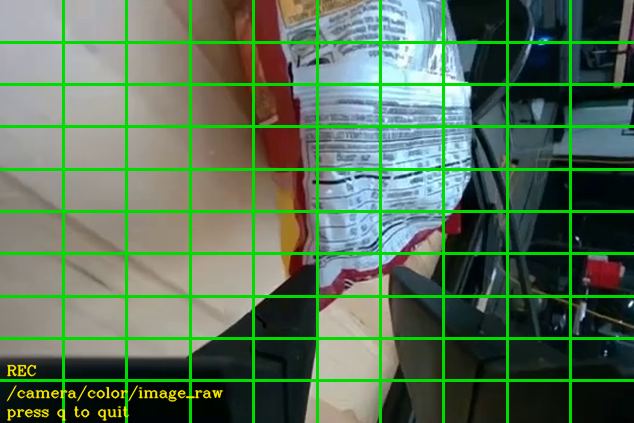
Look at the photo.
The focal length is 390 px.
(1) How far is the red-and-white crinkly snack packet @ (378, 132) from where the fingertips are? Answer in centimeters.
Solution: 4 cm
